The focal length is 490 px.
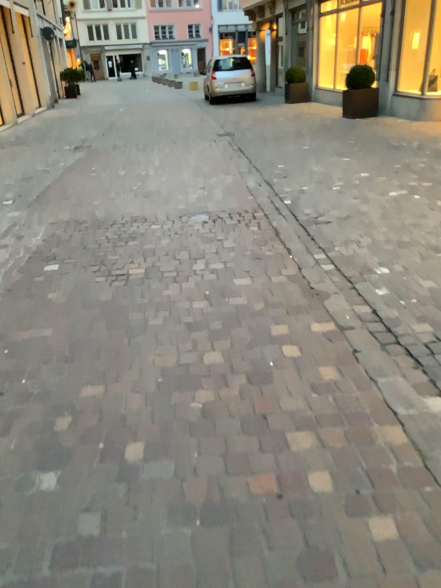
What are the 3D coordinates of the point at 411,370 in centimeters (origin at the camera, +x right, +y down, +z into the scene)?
(88, 38, 222)

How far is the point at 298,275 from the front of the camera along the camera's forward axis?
3270 mm

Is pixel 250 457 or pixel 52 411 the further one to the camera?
pixel 52 411

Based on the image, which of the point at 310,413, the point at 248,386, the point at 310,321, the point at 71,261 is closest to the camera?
the point at 310,413

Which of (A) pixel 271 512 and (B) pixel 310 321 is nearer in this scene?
(A) pixel 271 512

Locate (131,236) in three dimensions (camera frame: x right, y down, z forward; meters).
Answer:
(-0.76, -0.44, 4.18)

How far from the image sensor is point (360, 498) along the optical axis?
1.58m

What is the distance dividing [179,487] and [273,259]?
7.11 ft

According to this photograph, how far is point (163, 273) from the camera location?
3.39 metres

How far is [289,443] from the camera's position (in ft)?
5.95

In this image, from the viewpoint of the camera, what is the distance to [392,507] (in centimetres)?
154

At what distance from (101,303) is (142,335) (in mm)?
528

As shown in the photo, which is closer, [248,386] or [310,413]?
[310,413]

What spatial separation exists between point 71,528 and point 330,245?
9.25 ft

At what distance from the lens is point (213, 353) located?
241 centimetres

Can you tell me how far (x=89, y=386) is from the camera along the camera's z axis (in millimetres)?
2211

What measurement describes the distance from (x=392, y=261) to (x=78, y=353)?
219 cm

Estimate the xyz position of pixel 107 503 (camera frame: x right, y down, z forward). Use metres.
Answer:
(-0.37, 0.71, 1.60)

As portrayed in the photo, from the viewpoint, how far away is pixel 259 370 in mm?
2268

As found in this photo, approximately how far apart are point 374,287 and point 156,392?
161 cm

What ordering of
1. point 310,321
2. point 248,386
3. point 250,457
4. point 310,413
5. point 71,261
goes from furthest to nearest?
point 71,261
point 310,321
point 248,386
point 310,413
point 250,457

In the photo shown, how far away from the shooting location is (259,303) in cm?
290

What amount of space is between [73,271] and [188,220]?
1356mm
